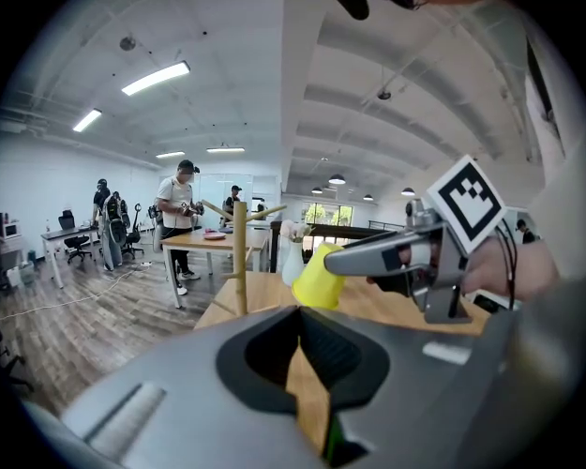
1. What's the z-distance of the spot at (320, 113) from the camera?
2.9 meters.
2. What's the front-to-back distance from the wooden mug tree seen at (240, 263) to the spot at (392, 175), relative to the camera? (Use "null" if it's out of view.)
5.2 meters.
3. Point to the yellow cup. (Use "null" if it's out of view.)
(318, 277)
